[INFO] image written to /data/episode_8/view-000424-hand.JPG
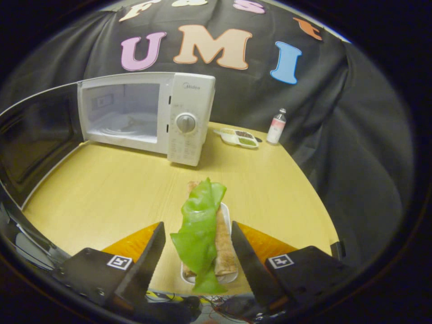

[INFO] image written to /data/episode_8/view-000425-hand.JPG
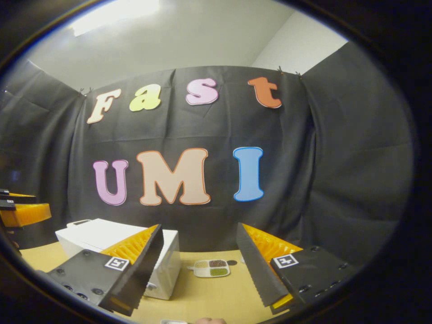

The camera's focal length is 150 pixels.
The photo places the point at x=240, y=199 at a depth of 28 inches.
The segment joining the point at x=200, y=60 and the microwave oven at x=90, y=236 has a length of 90 inches.
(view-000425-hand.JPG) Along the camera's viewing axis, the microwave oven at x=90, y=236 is 11 inches out.
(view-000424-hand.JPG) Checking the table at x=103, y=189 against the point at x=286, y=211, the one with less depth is the table at x=103, y=189.
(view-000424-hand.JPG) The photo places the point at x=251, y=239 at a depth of 4 inches.
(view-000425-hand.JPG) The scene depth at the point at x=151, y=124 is 29 inches.
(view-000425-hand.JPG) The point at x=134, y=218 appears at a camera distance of 26 inches.
